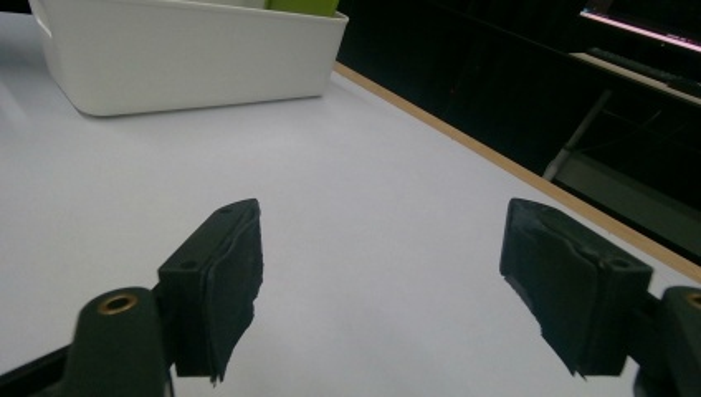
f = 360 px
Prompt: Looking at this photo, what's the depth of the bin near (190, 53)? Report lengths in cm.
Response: I'd say 30.0cm.

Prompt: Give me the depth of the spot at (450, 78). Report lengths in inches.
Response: It's roughly 59.7in from the lens.

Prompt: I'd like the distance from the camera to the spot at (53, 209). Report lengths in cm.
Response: It's 20.7cm away.

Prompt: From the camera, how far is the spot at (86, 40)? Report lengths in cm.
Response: Maybe 24.8cm.

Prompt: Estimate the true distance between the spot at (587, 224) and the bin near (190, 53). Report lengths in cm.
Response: Roughly 44.6cm in a straight line.

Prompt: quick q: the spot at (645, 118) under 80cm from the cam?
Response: No.

